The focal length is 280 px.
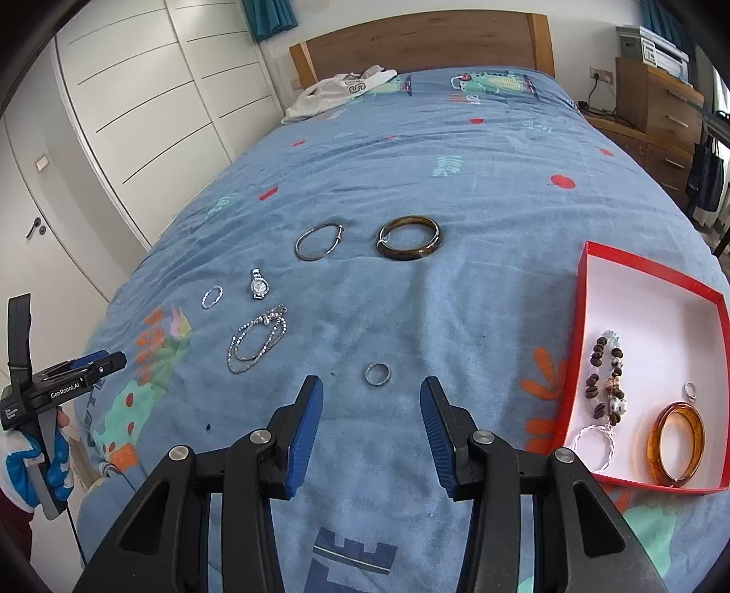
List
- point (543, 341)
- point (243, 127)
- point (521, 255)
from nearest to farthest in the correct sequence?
point (543, 341) < point (521, 255) < point (243, 127)

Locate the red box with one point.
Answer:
(588,283)

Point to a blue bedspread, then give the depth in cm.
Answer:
(479, 297), 24.3 cm

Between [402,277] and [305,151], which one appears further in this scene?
[305,151]

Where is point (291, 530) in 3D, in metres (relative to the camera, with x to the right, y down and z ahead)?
(-0.062, 0.169, 0.161)

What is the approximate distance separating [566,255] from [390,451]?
0.266m

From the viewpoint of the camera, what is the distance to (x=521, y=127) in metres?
0.529

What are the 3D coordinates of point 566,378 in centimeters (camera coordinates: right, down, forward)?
(15.1, 5.2, 17.5)

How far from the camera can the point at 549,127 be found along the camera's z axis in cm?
51.8

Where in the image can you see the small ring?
(378, 374)

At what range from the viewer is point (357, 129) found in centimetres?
71.0

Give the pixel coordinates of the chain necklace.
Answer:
(256, 340)

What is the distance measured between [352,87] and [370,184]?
105.4cm

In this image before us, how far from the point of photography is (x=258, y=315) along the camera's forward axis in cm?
30.8

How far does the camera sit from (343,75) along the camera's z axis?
115.1 cm

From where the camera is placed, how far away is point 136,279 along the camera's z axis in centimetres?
55.3

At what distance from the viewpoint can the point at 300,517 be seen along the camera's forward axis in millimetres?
166

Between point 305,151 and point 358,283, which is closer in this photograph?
point 358,283

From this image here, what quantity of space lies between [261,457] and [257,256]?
36.0cm

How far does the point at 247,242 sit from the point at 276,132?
102.3 cm

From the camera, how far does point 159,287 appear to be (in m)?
0.432
